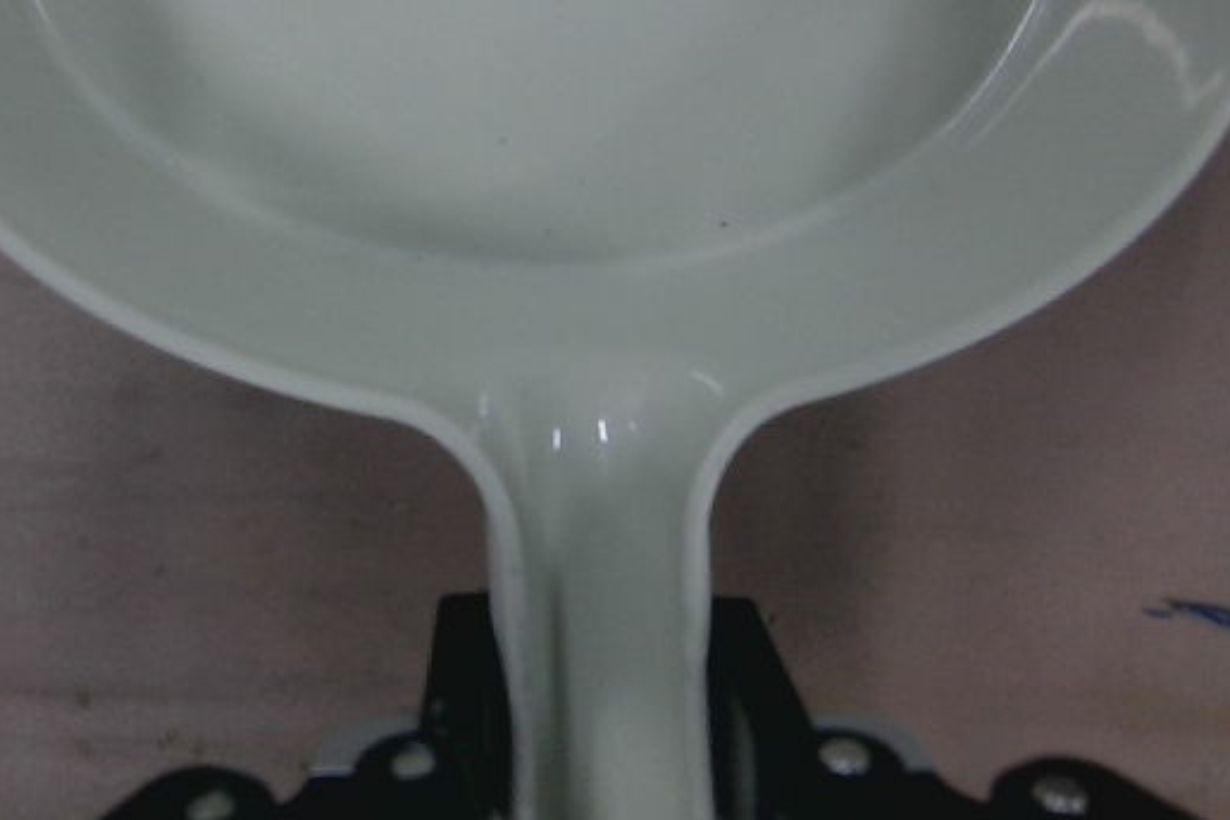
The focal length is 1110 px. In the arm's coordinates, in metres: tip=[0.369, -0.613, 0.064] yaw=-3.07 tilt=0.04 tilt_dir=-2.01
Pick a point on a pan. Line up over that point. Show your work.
Pan: at (568, 87)
Spot straight below the gripper: (598, 666)
Error right in the picture ≈ 0.000 m
Error up in the picture ≈ 0.087 m
Picture right, in the arm's axes = (cos(yaw), sin(yaw)) = (cos(-3.07), sin(-3.07)) = (-0.997, -0.072)
Picture up, in the arm's axes = (-sin(yaw), cos(yaw)) = (0.072, -0.997)
Move = error right × picture right + error up × picture up = 0.000 × (-0.997, -0.072) + 0.087 × (0.072, -0.997) = (0.006, -0.087) m
New position = tip + move = (0.369, -0.613) + (0.006, -0.087) = (0.375, -0.700) m
Distance to move = √(0.006² + (-0.087)²) = 0.087 m
Lined up before moving (within 0.02 m)? 0.087 ≥ 0.02, so no
